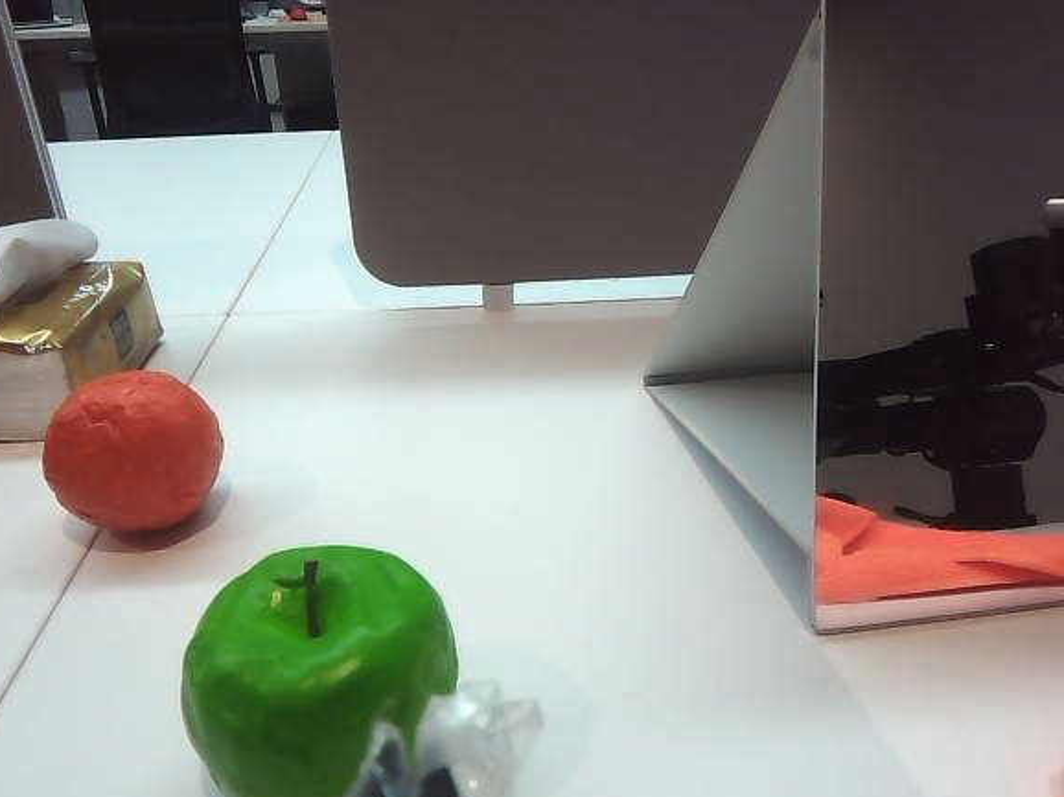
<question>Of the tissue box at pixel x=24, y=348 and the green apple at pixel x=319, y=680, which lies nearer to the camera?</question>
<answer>The green apple, I think.</answer>
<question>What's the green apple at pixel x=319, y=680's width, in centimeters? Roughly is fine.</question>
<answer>That'd be about 8 cm.</answer>
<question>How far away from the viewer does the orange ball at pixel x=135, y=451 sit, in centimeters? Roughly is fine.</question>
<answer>The camera is 35 cm from the orange ball at pixel x=135, y=451.</answer>
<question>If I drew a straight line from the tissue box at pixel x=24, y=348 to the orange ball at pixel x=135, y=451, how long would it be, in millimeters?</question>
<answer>roughly 138 mm</answer>
